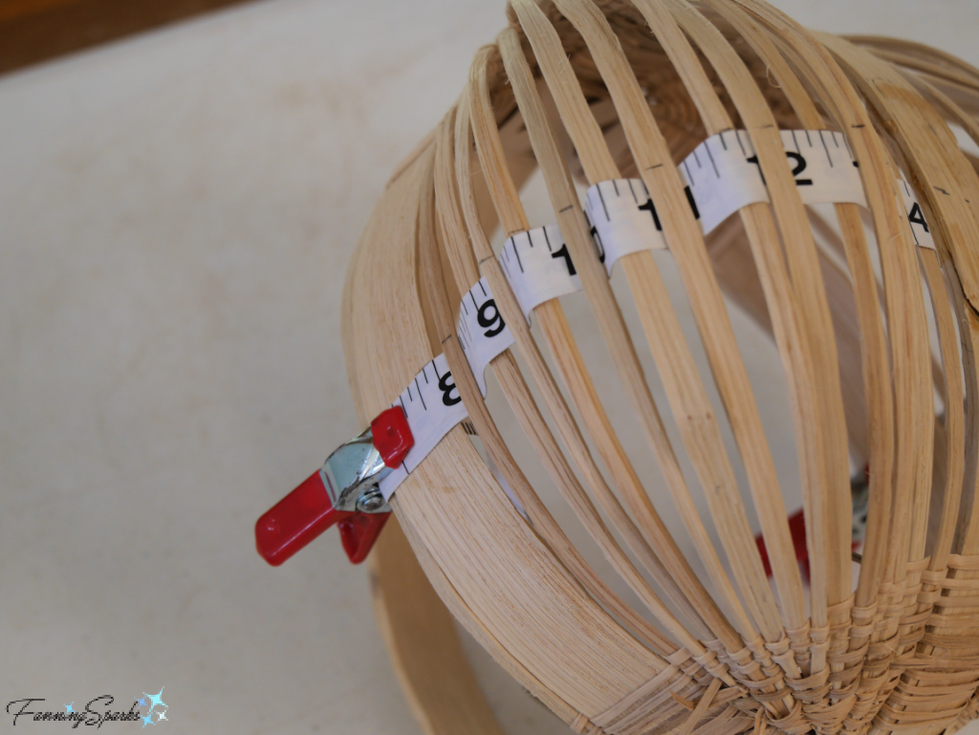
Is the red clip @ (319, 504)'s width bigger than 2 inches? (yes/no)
No

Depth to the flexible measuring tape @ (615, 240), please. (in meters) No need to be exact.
0.23 meters from the camera.

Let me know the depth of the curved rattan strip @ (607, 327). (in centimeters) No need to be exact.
Roughly 23 centimeters.

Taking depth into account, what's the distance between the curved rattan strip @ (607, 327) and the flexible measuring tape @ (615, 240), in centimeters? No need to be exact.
roughly 2 centimeters

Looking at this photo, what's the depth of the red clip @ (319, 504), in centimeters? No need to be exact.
Close to 30 centimeters.

